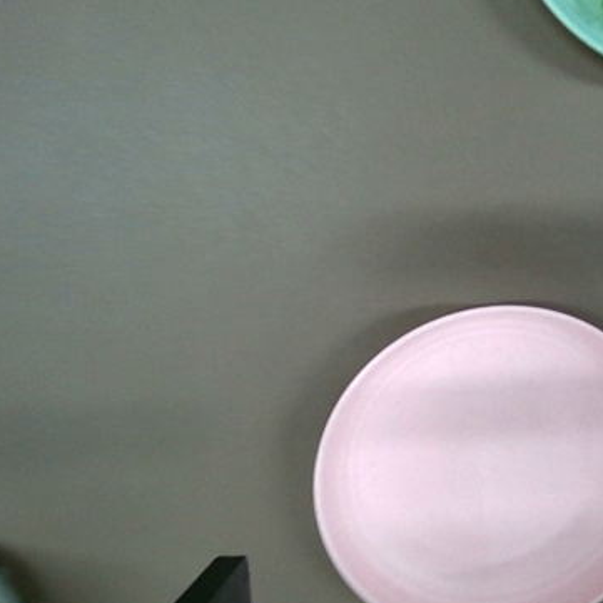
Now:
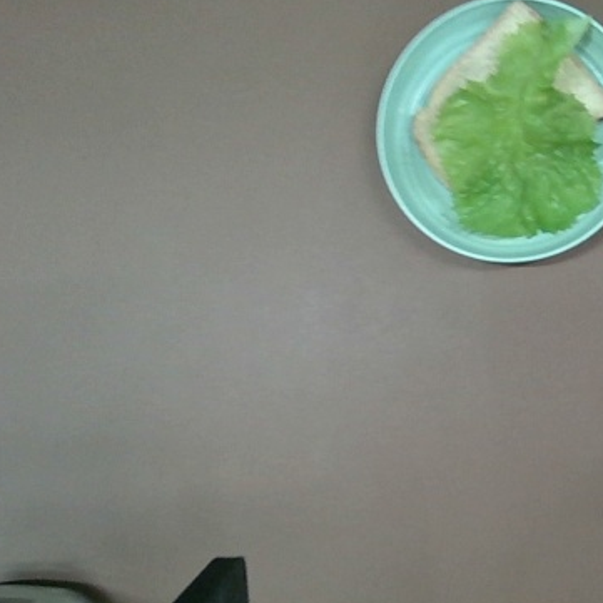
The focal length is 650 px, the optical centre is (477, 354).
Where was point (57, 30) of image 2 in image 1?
out of view
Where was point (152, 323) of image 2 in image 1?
[61, 128]
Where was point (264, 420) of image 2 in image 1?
[267, 298]
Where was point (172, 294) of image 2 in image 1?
[97, 79]
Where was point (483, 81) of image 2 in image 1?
out of view
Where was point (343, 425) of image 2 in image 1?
[392, 309]
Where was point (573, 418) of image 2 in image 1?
out of view
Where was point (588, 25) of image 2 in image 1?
out of view
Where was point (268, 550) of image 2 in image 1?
[273, 484]
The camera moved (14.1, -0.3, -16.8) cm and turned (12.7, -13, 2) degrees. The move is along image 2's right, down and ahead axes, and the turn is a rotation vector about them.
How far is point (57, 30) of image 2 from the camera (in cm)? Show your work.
Same point in image 1: out of view, so can't triangulate
Estimated depth ≈ 53.0 cm
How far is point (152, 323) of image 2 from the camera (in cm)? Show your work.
Same point in image 1: (61, 128)
Lens distortion: small
Without the rotation = (61, 128) rotated by (-12.7, 13, -2) degrees = (255, 306)
Parallax in x = 255 - 152 = 103 px
Pixels from centre = 255 - 477 = -222 px
Depth = (focal length * move right - pixels from centre * move ahead) / parallax = (650 * 14.1 - (-222) * (-16.8)) / 103 = (9165 - 3729.6) / 103 = 5435.4 / 103 = 52.8 cm
